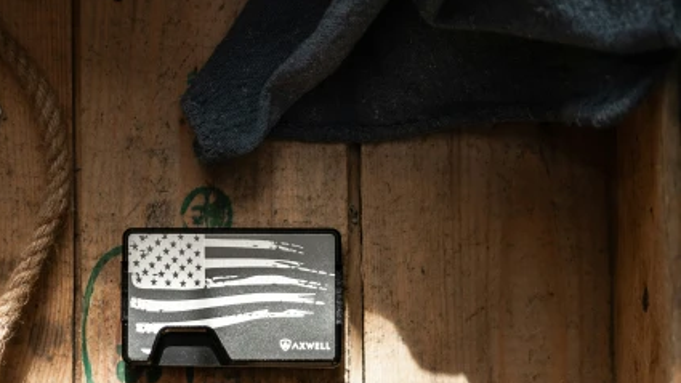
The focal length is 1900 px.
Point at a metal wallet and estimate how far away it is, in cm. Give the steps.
Position in the image: (233, 297)
Edge pixels: (122, 295), (342, 298)
Apparent size = sqrt((342 - 122)**2 + (298 - 295)**2) = 220 px
Real size ~ 8.8 cm
Distance from the camera = focal length * real size / apparent size = 1900 * 8.8 / 220 = 76.0 cm
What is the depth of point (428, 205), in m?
0.776
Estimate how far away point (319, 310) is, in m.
0.762
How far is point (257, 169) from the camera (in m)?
0.776
